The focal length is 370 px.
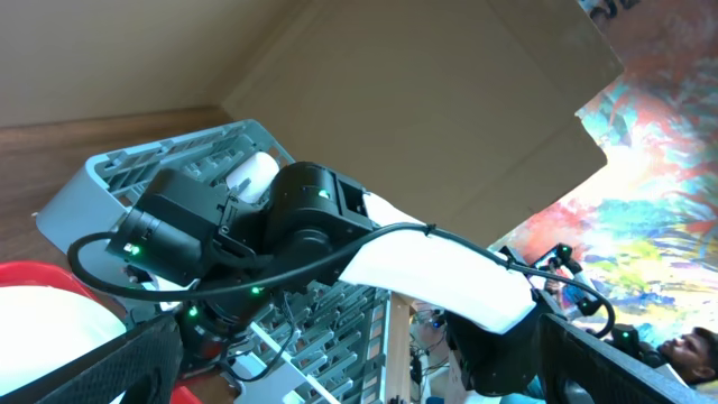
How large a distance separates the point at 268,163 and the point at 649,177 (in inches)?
122.24

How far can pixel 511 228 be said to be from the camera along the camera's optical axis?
0.991 metres

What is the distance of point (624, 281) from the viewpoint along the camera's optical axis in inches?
117.84

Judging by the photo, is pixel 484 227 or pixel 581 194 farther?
pixel 581 194

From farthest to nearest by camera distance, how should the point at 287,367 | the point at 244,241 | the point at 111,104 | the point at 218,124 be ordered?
the point at 218,124 > the point at 111,104 > the point at 287,367 > the point at 244,241

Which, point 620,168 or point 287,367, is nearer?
point 287,367

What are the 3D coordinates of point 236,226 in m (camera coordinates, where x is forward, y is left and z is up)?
(0.270, 0.092, -0.017)

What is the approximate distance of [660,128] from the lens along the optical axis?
2.589 meters

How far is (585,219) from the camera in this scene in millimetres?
2887

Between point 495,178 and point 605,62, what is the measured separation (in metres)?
0.364

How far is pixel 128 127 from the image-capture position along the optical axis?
0.638 m

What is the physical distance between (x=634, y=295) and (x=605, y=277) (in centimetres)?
29.6

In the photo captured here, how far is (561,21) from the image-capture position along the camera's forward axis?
0.828 meters

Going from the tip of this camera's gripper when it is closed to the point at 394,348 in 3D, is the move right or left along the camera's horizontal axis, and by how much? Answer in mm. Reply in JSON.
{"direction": "right", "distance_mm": 80}

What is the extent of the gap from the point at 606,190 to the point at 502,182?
2.388 metres

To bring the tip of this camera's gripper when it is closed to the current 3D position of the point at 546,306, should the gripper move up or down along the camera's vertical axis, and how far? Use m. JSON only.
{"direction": "down", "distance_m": 0.057}

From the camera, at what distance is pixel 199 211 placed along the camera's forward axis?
0.846 feet

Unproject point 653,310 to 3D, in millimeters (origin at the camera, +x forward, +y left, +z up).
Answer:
(3031, -2476, -902)

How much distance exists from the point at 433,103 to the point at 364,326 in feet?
1.867

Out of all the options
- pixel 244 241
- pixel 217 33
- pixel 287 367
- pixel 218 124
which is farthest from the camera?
pixel 218 124

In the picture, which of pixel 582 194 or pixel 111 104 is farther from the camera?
pixel 582 194

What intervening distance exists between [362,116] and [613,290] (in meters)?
3.122

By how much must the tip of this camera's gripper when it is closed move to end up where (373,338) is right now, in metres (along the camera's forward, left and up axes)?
(0.543, -0.024, -0.204)

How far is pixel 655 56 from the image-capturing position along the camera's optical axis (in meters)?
2.453

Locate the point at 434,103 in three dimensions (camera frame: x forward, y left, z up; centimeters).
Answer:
(92.3, -19.0, 25.2)

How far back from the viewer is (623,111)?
8.514 feet

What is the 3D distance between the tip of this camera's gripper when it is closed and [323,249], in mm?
150
